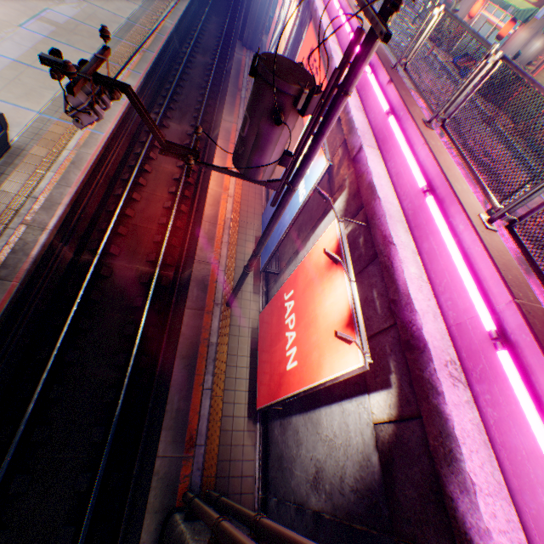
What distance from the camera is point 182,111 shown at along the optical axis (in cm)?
1673

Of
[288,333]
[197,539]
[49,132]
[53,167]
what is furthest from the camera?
[49,132]

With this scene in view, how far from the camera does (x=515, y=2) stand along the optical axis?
1446 cm

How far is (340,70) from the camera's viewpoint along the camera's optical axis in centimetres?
383

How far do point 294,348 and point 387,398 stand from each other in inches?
79.7

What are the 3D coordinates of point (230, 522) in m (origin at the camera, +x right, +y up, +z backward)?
(-0.51, -3.12, -3.39)

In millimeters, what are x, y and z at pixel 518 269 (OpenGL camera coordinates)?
(3004, 36, -3320)

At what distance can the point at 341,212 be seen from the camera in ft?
19.9

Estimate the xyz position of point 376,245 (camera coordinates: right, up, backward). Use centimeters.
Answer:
(169, 44, -443)

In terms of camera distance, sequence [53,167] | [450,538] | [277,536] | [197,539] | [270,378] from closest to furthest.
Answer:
[450,538] → [277,536] → [197,539] → [270,378] → [53,167]

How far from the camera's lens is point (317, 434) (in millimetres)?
5297

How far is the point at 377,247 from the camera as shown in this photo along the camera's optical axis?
4375 millimetres

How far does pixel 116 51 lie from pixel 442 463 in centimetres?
2185

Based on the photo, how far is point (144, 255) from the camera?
10758 mm

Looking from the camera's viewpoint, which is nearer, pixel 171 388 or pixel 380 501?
pixel 380 501

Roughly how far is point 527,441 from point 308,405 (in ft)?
12.6

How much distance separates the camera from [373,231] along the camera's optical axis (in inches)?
180

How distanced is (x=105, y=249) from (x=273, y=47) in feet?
52.9

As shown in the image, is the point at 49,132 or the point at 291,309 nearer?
the point at 291,309

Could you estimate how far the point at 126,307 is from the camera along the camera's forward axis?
9469 millimetres

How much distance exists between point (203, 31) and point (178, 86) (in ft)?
36.0

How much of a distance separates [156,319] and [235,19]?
114 ft

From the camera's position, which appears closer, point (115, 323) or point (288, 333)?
point (288, 333)
